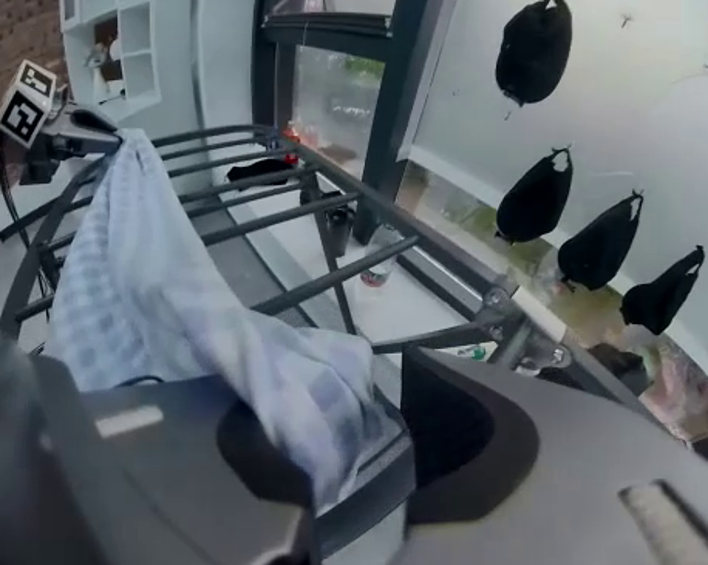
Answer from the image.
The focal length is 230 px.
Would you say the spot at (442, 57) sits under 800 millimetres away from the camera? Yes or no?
yes

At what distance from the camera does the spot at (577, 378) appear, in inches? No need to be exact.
6 inches

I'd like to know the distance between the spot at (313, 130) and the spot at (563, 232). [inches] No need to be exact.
45 inches

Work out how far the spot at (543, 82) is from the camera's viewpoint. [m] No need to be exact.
0.27 metres

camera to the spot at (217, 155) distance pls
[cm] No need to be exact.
112 centimetres

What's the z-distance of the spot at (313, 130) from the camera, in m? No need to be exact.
1.01 metres

